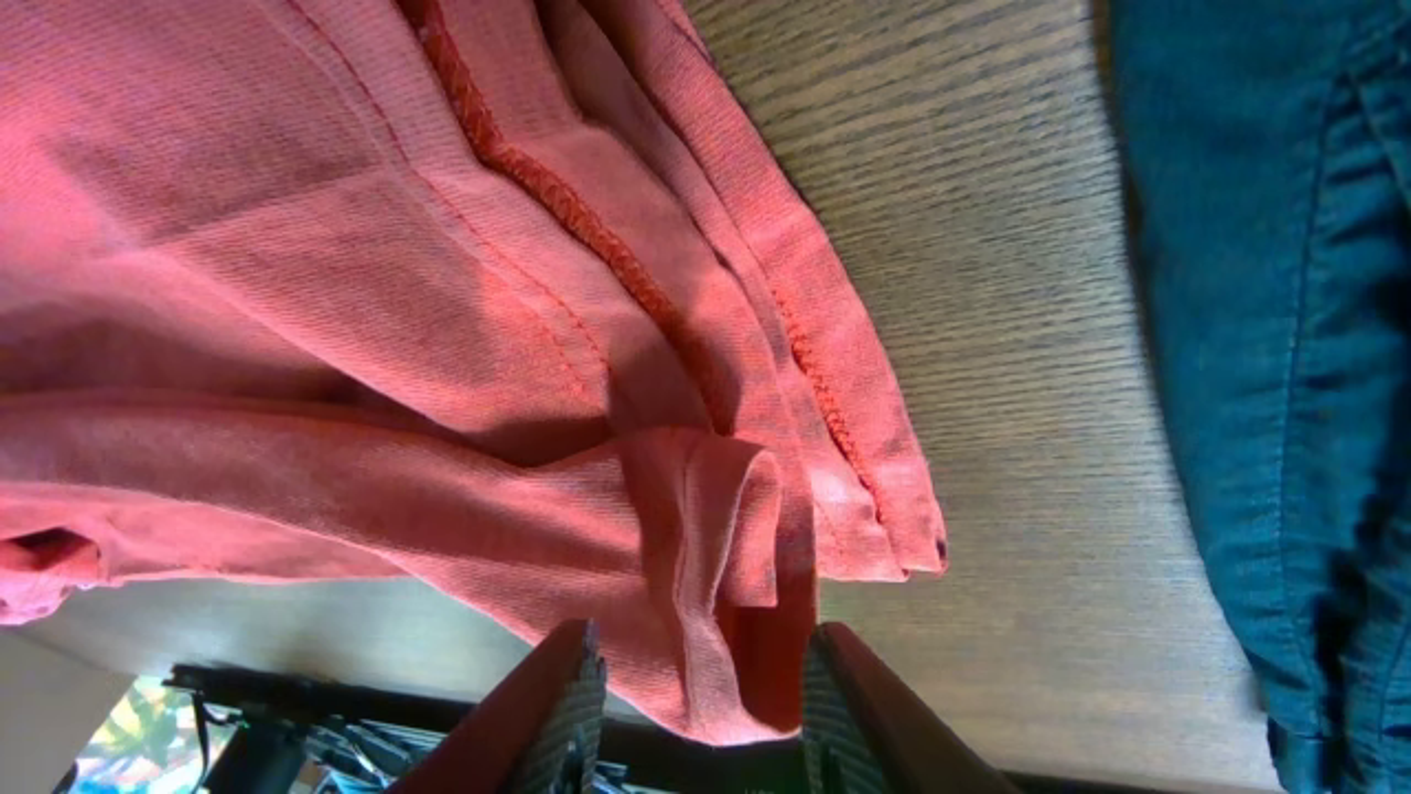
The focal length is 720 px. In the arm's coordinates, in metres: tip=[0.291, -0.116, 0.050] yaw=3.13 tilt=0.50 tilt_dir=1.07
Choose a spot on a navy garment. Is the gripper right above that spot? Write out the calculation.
Navy garment: at (1262, 80)
Spot straight below the gripper: (748, 470)
Offset right in the picture ≈ 0.048 m
Offset up in the picture ≈ 0.059 m
Picture right, in the arm's axes = (cos(yaw), sin(yaw)) = (cos(3.13), sin(3.13)) = (-1.000, 0.012)
Picture up, in the arm's axes = (-sin(yaw), cos(yaw)) = (-0.012, -1.000)
Move = offset right × picture right + offset up × picture up = 0.048 × (-1.000, 0.012) + 0.059 × (-0.012, -1.000) = (-0.049, -0.058) m
Goal = tip + move = (0.291, -0.116) + (-0.049, -0.058) = (0.242, -0.174) m
Distance to move = √((-0.049)² + (-0.058)²) = 0.076 m
Lined up (within 0.02 m)? 0.076 ≥ 0.02, so no
